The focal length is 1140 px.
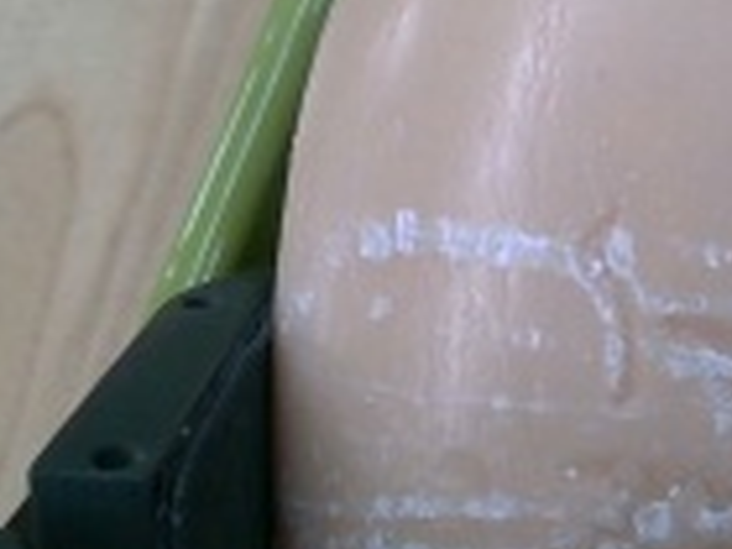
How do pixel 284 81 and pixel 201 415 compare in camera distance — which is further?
pixel 284 81

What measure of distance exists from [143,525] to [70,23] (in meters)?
0.11

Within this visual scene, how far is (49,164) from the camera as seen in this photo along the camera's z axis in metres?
0.16

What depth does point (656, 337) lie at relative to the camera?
2.65 inches

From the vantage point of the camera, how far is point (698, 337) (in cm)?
6.7

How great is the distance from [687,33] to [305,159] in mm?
27

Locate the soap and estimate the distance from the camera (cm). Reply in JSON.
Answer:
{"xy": [645, 363], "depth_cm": 6.7}

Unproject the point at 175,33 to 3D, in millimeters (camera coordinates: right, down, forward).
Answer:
(-25, -32, 157)

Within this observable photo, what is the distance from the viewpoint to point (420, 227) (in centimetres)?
7.1

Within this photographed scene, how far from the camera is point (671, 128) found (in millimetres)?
69

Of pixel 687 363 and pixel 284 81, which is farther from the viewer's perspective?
pixel 284 81

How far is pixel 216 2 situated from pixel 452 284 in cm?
9.7

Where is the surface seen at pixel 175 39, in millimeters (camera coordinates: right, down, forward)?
(-25, -31, 156)

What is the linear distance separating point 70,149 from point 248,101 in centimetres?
6.0

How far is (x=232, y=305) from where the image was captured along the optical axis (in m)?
0.09

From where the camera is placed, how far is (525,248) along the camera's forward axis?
0.07 m

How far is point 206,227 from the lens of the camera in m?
0.10
